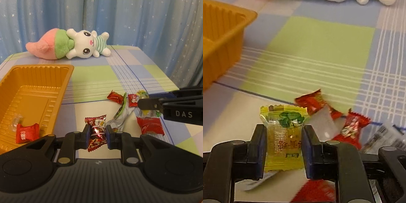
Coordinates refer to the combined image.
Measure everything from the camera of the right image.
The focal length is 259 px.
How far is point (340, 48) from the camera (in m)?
0.352
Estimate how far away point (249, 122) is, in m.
0.285
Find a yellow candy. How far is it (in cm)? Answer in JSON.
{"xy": [283, 135], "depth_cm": 13.8}
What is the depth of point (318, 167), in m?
0.091
